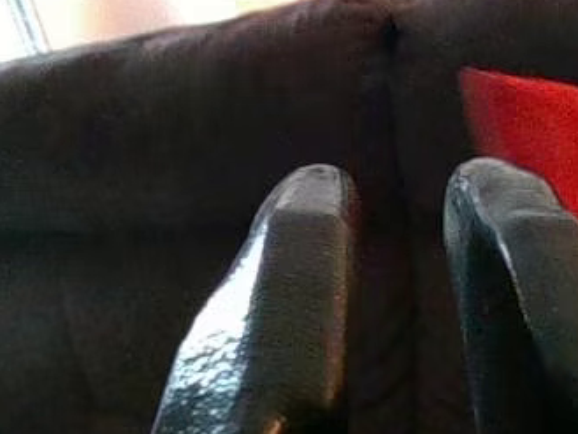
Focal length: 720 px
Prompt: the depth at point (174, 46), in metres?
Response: 0.747 m.

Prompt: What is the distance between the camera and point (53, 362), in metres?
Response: Approximately 0.844 m.

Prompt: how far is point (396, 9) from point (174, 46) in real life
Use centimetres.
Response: About 24.7 cm.

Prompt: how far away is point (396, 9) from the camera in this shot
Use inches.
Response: Around 24.7 in.

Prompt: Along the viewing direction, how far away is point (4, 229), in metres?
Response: 0.865 m from the camera.

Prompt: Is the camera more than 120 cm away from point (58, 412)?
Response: no

